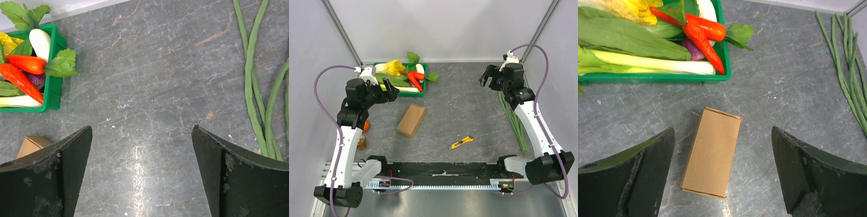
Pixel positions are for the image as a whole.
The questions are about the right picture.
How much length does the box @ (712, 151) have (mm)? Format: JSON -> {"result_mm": 179}
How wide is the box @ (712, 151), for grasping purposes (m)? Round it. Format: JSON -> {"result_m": 0.09}
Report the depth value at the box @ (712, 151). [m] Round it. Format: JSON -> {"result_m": 0.38}
